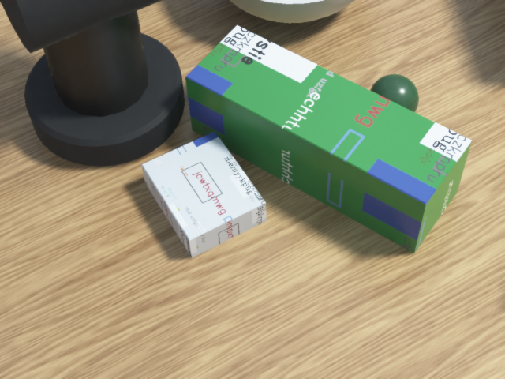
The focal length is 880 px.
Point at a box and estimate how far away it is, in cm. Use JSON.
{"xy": [204, 193], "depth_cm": 69.5}
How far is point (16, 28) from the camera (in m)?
0.658
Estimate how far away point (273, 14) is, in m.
0.786
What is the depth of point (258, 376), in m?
0.635
